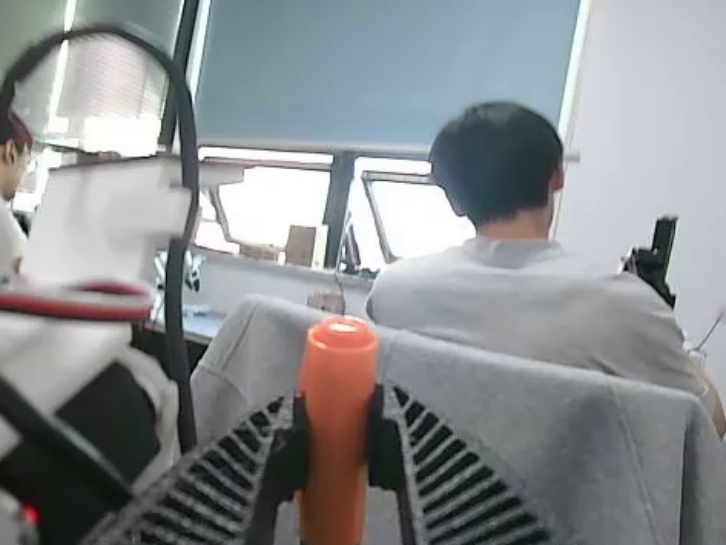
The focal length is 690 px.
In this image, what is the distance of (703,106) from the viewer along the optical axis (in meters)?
2.174

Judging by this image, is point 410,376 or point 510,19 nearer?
point 410,376

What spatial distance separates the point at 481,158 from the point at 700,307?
1494mm

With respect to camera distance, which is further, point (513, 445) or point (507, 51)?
point (507, 51)

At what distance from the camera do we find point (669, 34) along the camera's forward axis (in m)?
2.255

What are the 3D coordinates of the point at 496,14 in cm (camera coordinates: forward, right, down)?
(264.9, 51.0, -98.2)

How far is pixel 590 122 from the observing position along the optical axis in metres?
2.382

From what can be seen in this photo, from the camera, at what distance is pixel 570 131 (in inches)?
94.99

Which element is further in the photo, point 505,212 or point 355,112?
point 355,112

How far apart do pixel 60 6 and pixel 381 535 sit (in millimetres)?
3371

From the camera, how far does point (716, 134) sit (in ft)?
7.034

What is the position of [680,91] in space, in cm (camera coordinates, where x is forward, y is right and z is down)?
(222.0, 103.0, -58.8)

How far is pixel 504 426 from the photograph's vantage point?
57.3cm

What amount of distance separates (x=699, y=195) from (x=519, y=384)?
1868 mm

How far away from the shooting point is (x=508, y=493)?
0.315 feet

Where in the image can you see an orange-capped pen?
[338, 361]

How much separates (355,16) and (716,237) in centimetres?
177.8

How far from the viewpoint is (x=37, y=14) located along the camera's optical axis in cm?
324.7
